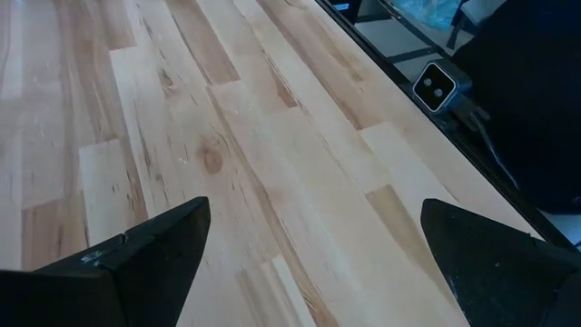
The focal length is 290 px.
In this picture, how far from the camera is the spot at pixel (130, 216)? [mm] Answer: 243 mm
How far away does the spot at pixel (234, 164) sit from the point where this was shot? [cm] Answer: 28.3 cm
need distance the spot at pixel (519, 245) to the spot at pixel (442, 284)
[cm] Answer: 19.9 cm
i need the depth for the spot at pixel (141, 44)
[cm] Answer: 37.1 cm
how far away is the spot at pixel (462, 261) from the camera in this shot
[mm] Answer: 86 mm
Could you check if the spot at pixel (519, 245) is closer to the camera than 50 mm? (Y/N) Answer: N
